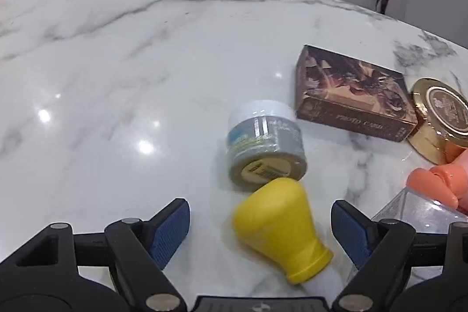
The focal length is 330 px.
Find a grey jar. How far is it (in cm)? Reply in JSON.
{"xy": [266, 145], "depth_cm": 15.8}
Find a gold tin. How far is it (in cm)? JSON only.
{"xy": [446, 117], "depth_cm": 22.2}
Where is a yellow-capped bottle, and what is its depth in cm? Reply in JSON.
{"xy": [281, 233], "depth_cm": 13.7}
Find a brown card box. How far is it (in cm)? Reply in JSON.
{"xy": [352, 99], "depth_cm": 21.4}
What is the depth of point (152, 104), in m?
0.204
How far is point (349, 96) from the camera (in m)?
0.215
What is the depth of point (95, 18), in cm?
24.7
